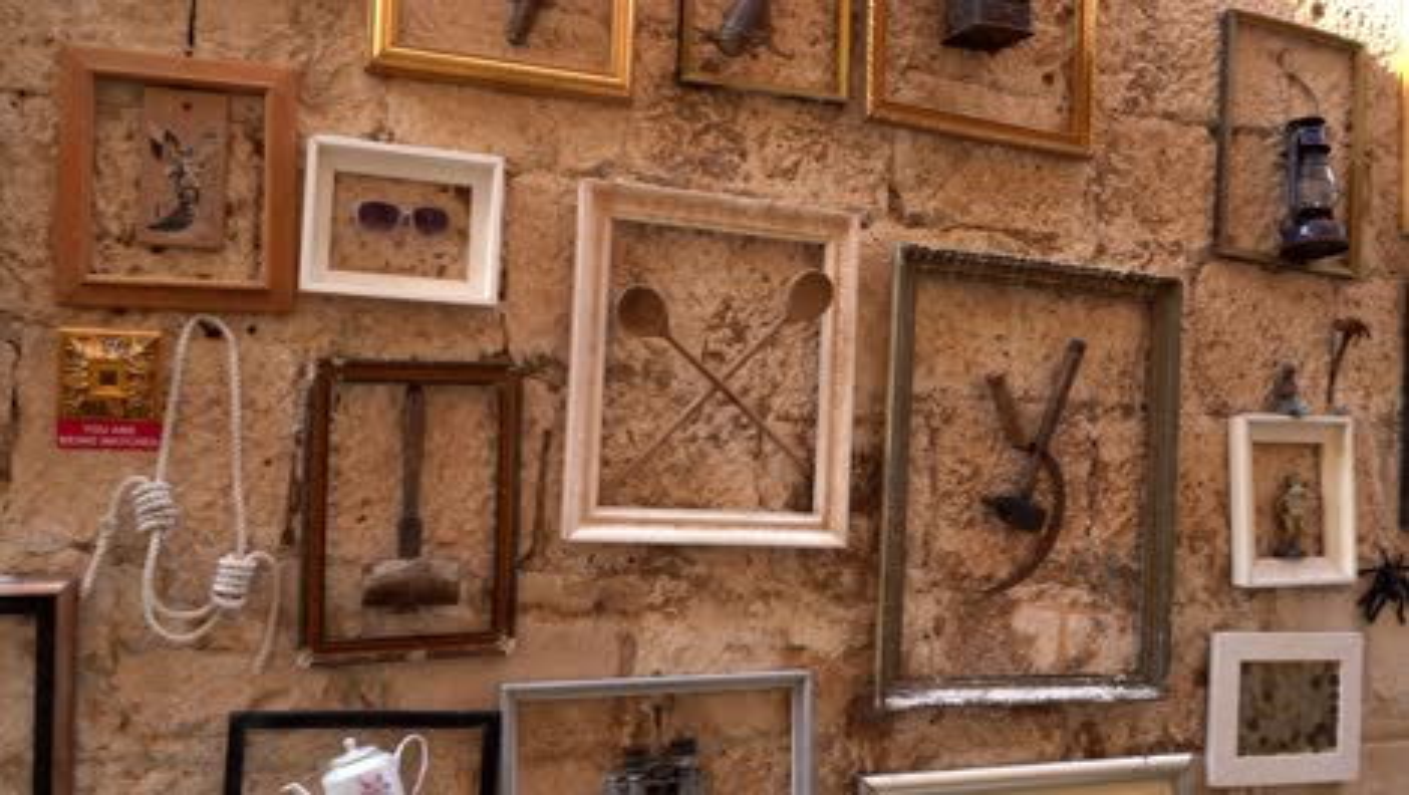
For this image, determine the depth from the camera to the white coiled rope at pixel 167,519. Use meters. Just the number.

2.51

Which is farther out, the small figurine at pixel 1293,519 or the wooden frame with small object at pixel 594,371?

small figurine

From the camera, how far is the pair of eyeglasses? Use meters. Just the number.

2.65

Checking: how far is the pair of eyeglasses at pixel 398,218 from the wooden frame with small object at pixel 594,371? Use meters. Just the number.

0.37

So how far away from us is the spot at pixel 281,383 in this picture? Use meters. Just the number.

2.60

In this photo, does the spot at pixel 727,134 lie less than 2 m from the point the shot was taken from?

No

